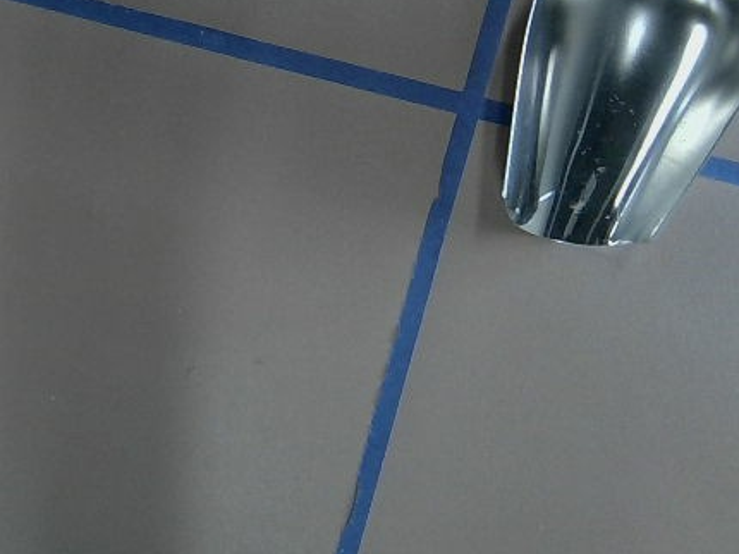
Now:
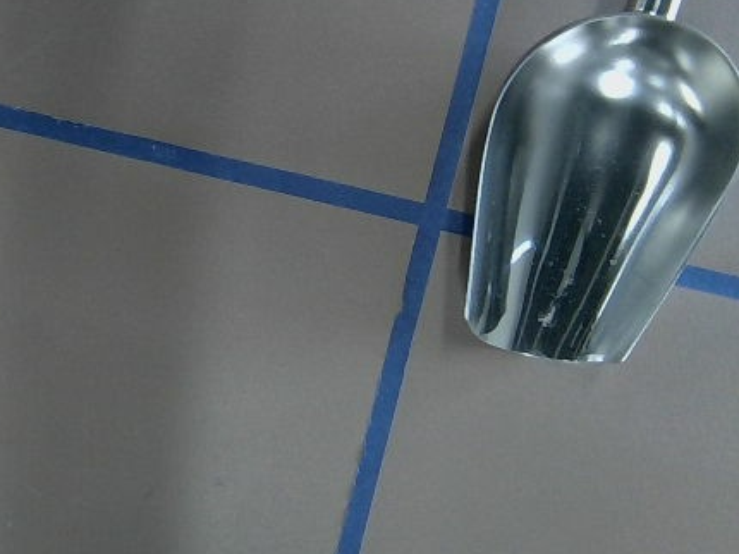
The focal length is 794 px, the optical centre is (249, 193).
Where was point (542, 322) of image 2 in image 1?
[573, 209]
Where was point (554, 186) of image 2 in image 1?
[591, 71]
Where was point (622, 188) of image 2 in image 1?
[655, 77]
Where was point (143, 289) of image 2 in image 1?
[188, 172]
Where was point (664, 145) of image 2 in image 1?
[697, 31]
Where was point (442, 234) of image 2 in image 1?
[479, 123]
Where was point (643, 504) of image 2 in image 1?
[666, 390]
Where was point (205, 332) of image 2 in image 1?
[247, 215]
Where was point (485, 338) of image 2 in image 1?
[519, 224]
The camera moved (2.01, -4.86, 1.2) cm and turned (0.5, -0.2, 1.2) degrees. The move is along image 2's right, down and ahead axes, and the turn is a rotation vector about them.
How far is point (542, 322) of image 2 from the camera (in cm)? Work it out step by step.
Same point in image 1: (573, 209)
Lens distortion: small
Without the rotation = (573, 209) rotated by (-0.5, 0.2, -1.2) degrees = (577, 209)
Disparity in y = 209 - 322 = -113 px
Pixels from centre = 209 - 193 = 16 px
Depth = (focal length * move down - pixels from centre * move ahead) / disparity = (794 * (-4.86) - 16 * 1.2) / (-113) = (-3858.84 - 19.2) / (-113) = -3878.04 / (-113) = 34.3 cm
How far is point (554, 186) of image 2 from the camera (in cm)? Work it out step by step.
Same point in image 1: (591, 71)
Lens distortion: small
Without the rotation = (591, 71) rotated by (-0.5, 0.2, -1.2) degrees = (591, 71)
Disparity in y = 71 - 186 = -115 px
Pixels from centre = 71 - 193 = -122 px
Depth = (focal length * move down - pixels from centre * move ahead) / disparity = (794 * (-4.86) - (-122) * 1.2) / (-115) = (-3858.84 - (-146.4)) / (-115) = -3712.44 / (-115) = 32.3 cm
